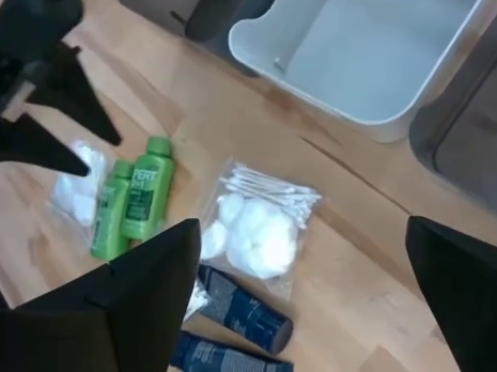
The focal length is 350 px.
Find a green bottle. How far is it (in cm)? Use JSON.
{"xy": [153, 173], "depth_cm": 32.5}
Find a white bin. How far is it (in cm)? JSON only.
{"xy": [350, 45], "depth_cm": 29.1}
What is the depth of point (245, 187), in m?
0.29
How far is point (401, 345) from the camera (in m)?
0.24
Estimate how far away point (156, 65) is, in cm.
37.9
